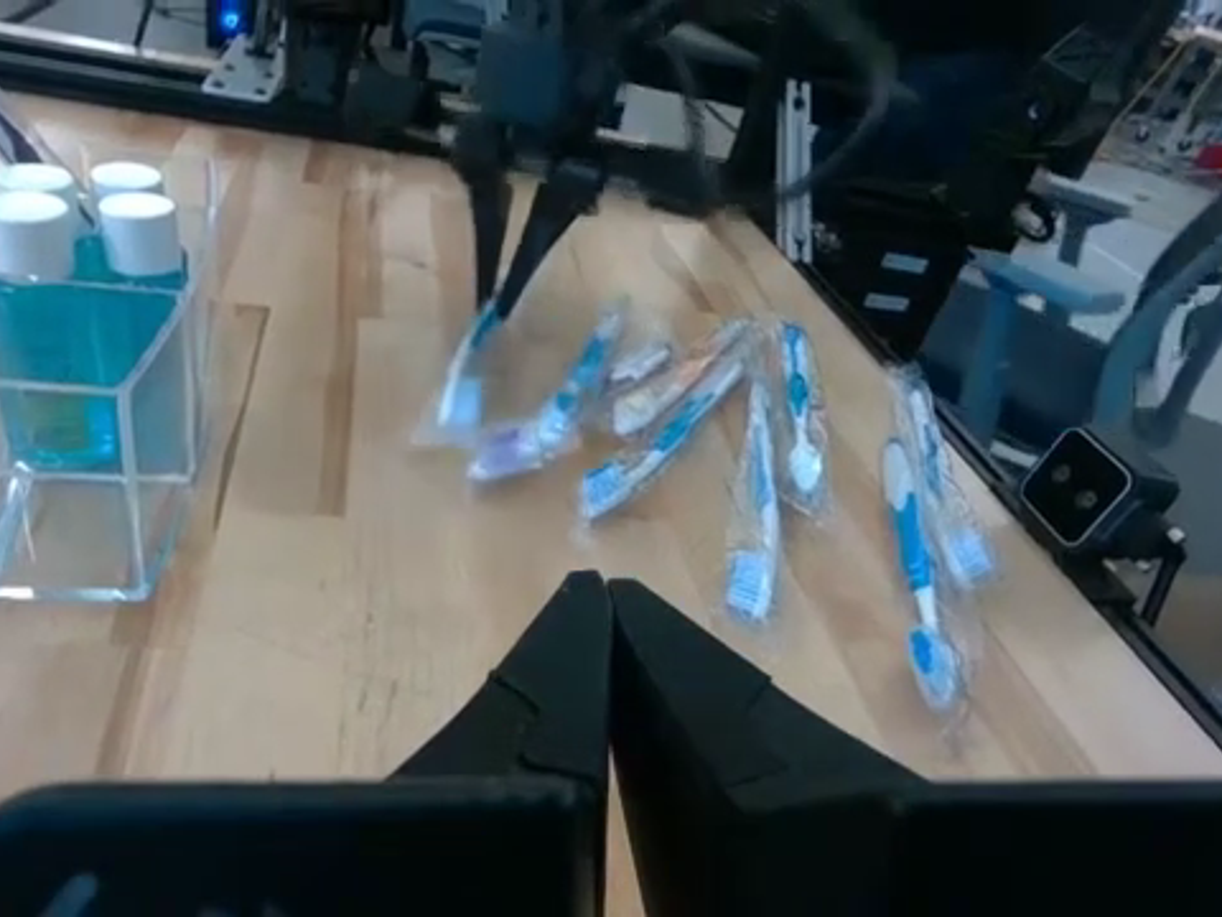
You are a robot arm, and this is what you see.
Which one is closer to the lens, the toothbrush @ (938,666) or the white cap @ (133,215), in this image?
the white cap
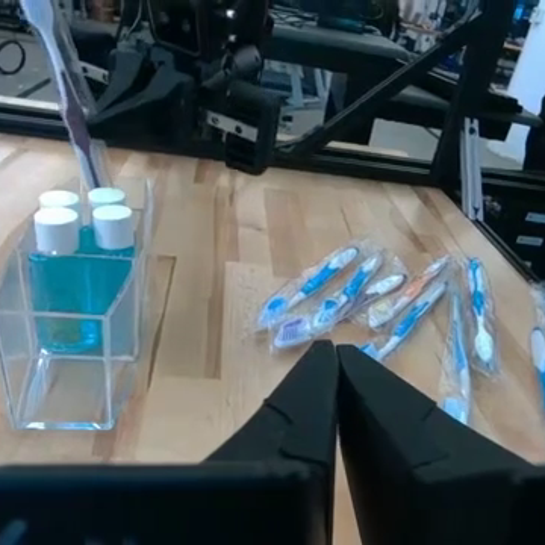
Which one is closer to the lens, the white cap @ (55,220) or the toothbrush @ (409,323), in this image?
the white cap
